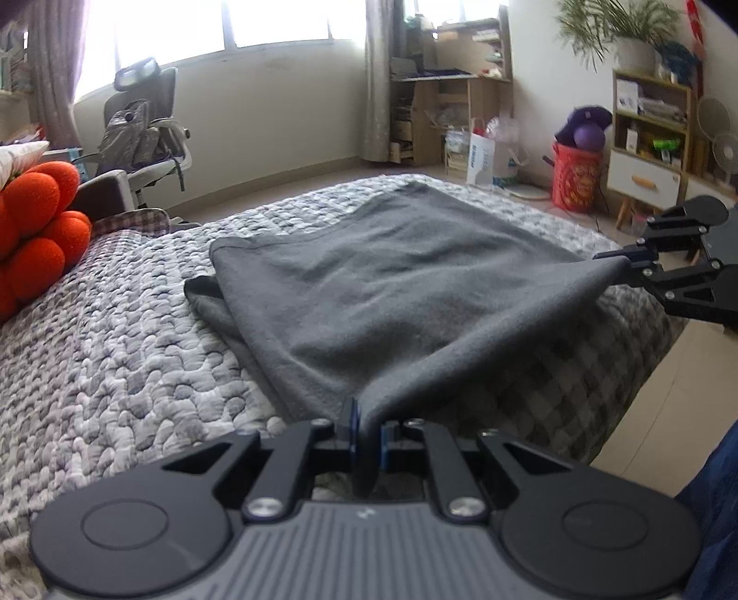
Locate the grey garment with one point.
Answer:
(391,286)

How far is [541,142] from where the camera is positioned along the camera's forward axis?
1688 millimetres

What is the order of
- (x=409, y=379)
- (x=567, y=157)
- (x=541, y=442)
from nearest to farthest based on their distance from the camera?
1. (x=409, y=379)
2. (x=541, y=442)
3. (x=567, y=157)

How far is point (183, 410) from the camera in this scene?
0.180m

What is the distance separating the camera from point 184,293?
0.300 metres

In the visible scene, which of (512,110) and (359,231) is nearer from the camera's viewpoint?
(359,231)

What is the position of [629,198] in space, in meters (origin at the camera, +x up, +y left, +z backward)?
(0.606, -1.261, -1.209)

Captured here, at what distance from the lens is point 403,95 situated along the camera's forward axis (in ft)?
7.248

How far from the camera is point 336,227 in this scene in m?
0.353

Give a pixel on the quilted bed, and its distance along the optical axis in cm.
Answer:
[120, 351], 22.9 cm

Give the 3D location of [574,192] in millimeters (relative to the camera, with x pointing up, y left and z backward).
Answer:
(696, -1089, -1470)

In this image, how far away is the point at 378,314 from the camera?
0.657ft

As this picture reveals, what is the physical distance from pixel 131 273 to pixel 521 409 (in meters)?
0.436

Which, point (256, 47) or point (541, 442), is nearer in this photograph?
point (541, 442)

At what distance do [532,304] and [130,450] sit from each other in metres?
0.241

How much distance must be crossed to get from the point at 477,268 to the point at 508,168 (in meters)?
1.953

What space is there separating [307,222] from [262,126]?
2.181m

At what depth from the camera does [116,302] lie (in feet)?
0.988

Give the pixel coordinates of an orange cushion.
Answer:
(37, 222)

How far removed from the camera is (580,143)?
1.310 m
